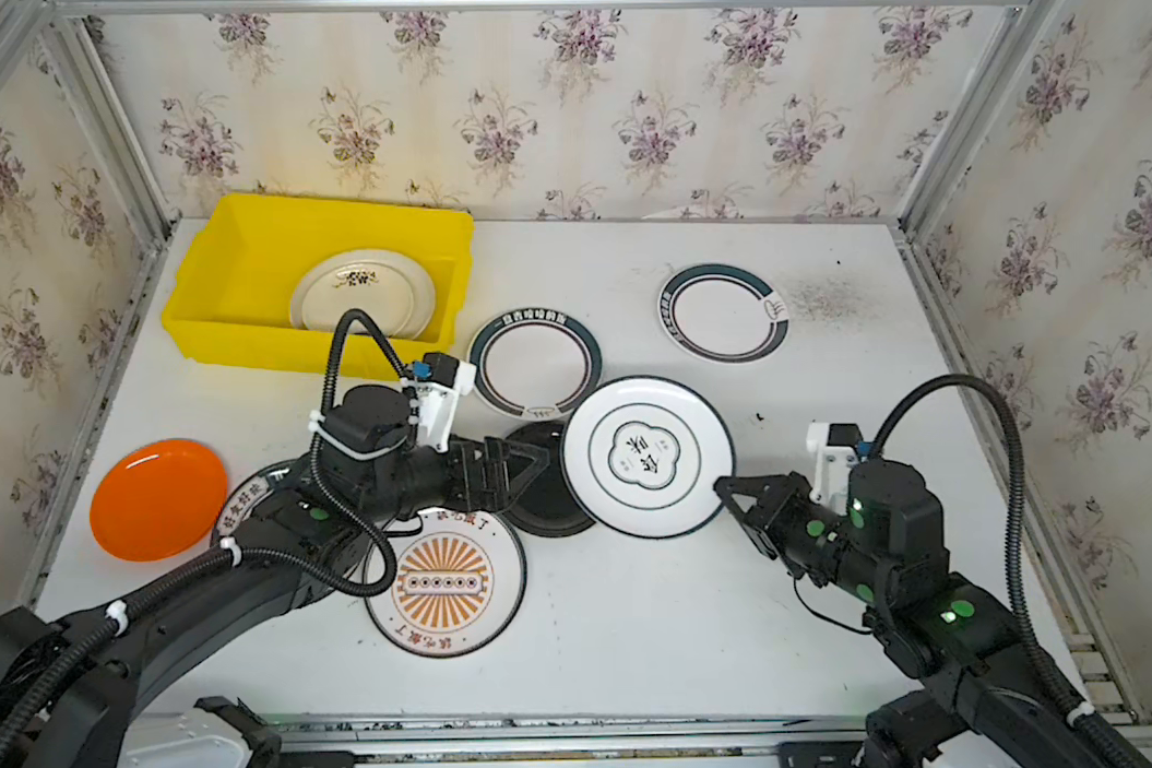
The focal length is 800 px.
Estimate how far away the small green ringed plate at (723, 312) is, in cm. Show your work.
Edges: (656, 312), (790, 312)
Real span: about 18.7 cm
Span in pixels = 790 - 656 = 134 px
Depth = focal length * real span / span in pixels = 800 * 18.7 / 134 = 111.6 cm
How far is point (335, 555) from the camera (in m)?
0.615
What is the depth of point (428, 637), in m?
0.830
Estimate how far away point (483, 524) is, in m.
0.909
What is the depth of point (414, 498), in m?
0.708
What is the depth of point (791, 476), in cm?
72.4
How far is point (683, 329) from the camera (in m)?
1.104
